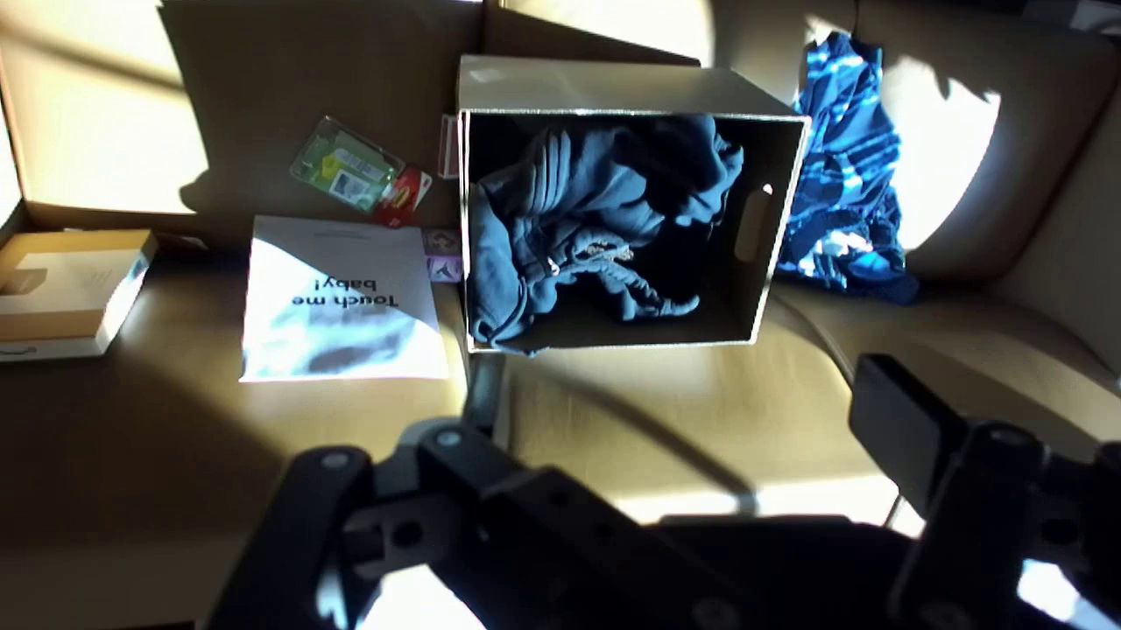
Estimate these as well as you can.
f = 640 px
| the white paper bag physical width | 22.9 centimeters |
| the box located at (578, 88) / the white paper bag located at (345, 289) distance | 39.7 centimeters |
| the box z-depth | 74.5 centimeters |
